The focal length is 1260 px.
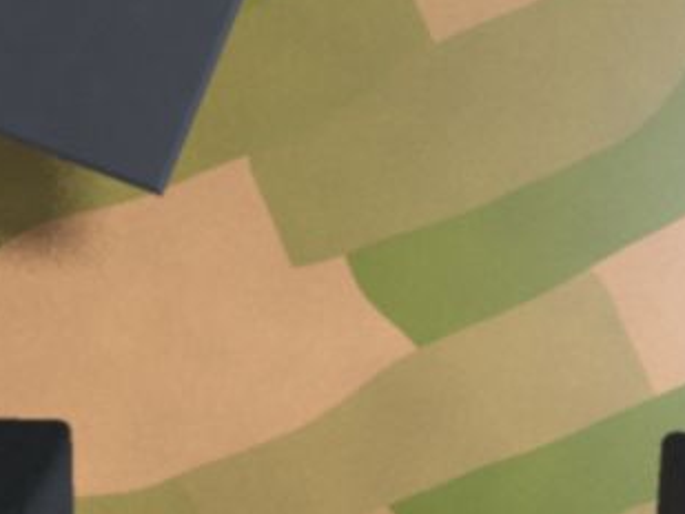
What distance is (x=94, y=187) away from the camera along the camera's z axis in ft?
0.566

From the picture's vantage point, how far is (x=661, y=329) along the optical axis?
0.618 ft

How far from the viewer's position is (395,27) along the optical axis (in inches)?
6.74

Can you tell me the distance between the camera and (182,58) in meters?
0.130

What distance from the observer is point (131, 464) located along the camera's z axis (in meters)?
0.184

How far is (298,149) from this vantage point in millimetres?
174

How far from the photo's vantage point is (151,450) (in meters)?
0.184
